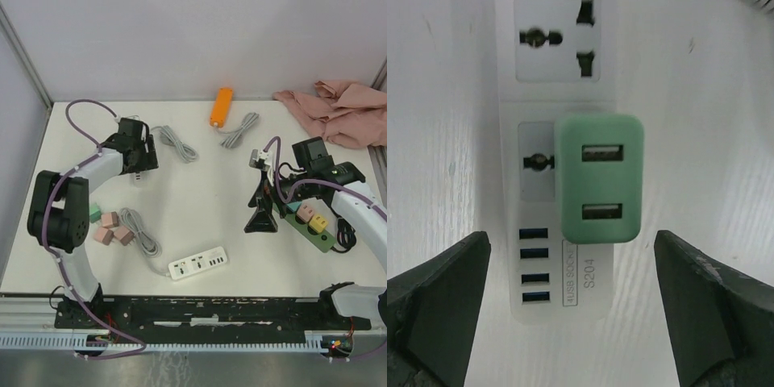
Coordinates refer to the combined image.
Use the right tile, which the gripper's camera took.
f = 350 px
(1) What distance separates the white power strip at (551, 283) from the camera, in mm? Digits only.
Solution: 161
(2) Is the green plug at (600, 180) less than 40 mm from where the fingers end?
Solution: No.
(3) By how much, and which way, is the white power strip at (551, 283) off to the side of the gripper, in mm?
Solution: 9 to the left
